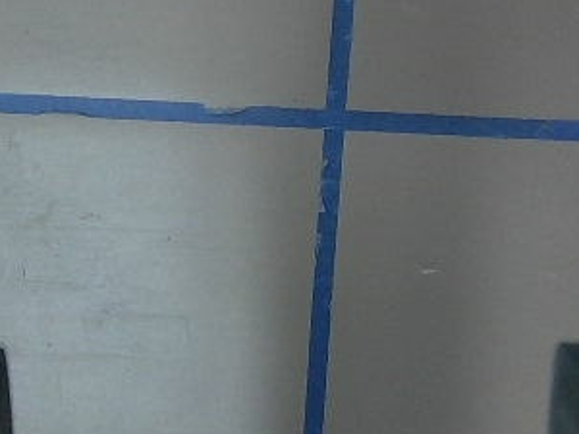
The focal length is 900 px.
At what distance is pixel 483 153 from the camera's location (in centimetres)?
44.0

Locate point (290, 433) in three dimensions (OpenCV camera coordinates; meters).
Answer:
(0.000, 0.109, 0.467)

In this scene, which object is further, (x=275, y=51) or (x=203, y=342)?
(x=203, y=342)

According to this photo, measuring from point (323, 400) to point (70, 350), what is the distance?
0.424 ft

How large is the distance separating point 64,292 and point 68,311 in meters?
0.010

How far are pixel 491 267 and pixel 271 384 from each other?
123mm

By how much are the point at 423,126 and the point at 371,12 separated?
0.196 ft

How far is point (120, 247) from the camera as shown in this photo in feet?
1.450

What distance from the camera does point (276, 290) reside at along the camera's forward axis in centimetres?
45.0

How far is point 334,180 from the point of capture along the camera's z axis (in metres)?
0.440

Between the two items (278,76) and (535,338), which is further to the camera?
(535,338)

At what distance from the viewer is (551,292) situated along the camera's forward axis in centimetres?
45.7

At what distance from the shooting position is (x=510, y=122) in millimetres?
438

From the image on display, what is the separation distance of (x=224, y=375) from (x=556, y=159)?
0.634 feet

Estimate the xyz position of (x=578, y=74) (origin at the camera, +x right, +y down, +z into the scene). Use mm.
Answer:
(136, -68, 434)

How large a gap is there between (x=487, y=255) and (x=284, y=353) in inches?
4.35

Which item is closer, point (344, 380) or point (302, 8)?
point (302, 8)

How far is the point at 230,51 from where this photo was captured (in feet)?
1.389

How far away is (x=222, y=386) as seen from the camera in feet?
1.509

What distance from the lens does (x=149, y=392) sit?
45.9 cm

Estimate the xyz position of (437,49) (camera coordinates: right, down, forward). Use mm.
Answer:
(69, -79, 428)
